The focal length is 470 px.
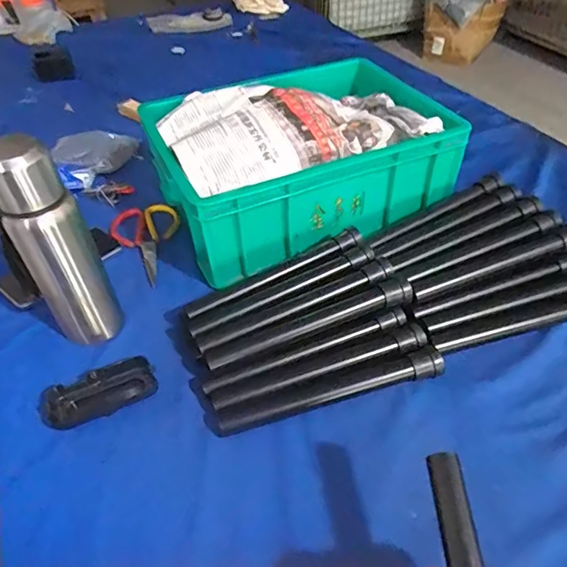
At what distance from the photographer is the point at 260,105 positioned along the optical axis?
26.22 inches

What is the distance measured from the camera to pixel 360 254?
591mm

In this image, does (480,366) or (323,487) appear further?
(480,366)

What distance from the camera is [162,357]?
54.8 cm

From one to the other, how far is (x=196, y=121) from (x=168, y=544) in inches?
21.50

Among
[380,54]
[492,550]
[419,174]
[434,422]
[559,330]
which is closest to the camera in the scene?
[492,550]

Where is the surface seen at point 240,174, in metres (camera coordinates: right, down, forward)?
(-0.053, -0.135, 0.595)

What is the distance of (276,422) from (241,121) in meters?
0.399

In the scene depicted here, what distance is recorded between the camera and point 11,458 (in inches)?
18.29

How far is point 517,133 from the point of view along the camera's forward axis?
896 millimetres

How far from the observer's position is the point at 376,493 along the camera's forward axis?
438mm

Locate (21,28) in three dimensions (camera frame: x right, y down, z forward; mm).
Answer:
(-750, -731, 1394)

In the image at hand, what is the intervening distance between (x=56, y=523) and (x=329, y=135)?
543mm

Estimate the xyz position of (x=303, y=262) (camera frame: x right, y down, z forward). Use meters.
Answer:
(0.025, -0.027, 0.598)

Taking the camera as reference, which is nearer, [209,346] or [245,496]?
[245,496]

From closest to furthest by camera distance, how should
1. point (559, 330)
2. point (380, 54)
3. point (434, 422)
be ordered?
point (434, 422) < point (559, 330) < point (380, 54)

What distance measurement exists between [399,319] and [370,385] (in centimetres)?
9.6

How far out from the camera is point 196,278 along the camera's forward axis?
0.664 meters

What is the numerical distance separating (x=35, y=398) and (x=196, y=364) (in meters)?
0.174

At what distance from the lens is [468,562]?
311 mm

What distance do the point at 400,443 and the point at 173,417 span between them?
237 mm

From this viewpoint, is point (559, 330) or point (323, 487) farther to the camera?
point (559, 330)

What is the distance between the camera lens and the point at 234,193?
1.803 feet
